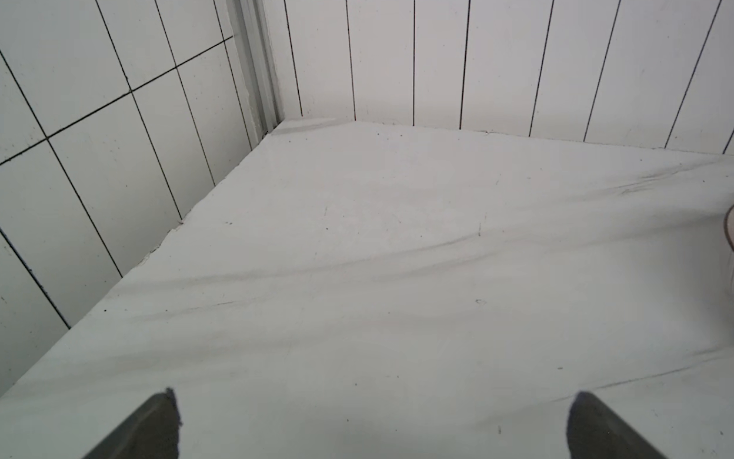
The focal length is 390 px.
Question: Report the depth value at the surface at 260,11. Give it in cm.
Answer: About 44.7 cm.

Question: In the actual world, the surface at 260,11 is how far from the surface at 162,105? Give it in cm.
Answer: About 16.7 cm.

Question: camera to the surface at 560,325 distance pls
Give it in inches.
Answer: About 9.8 in.

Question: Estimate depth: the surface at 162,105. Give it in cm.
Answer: About 37.3 cm.

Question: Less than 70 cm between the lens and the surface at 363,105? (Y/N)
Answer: Y.

